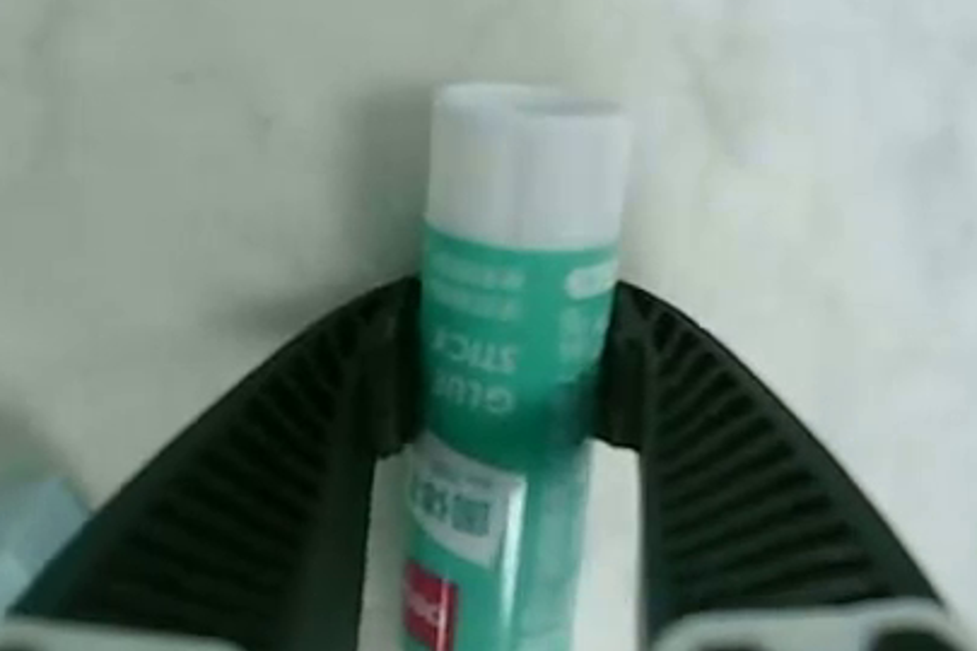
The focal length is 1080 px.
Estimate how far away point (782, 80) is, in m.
0.136
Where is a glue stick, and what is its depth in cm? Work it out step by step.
Position in the image: (529, 201)
Edge pixels: (422, 416), (588, 428)
Size in the image = sqrt((588 - 422)^2 + (428 - 416)^2) = 166 px
True size ≈ 2.0 cm
Depth = focal length * true size / size in the image = 1080 * 2.0 / 166 = 13.0 cm
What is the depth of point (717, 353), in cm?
11.4
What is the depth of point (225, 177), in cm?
13.1
